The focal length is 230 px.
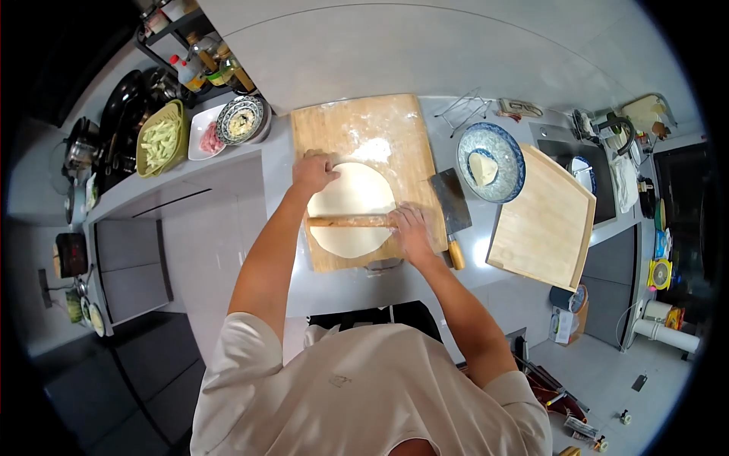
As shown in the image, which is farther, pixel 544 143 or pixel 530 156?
pixel 544 143

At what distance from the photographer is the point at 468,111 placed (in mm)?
629

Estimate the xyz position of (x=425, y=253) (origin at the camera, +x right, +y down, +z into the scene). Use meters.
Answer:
(0.137, 0.051, 0.503)

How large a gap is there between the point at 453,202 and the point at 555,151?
0.750m

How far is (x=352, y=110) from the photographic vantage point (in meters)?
0.583

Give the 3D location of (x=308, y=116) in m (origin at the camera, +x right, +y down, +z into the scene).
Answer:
(-0.152, -0.317, 0.580)

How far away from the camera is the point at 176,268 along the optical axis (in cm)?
129.4

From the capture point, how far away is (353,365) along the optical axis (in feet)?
0.945

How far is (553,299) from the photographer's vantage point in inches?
52.24

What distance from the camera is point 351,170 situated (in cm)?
58.1

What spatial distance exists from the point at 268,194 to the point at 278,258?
1.034 ft

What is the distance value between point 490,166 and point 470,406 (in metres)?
0.576

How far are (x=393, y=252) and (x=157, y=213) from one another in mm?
1898

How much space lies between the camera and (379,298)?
2.078 feet

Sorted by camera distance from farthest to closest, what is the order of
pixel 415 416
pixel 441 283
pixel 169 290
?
1. pixel 169 290
2. pixel 441 283
3. pixel 415 416

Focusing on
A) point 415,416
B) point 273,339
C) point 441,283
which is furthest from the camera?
point 441,283

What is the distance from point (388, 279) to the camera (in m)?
0.622

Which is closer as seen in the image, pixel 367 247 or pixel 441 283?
pixel 441 283

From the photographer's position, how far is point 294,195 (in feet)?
1.398

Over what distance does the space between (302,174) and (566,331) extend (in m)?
2.156

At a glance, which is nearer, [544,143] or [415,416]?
[415,416]

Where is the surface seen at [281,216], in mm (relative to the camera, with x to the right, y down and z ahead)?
(-142, -24, 387)

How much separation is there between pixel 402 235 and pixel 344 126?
0.325 m
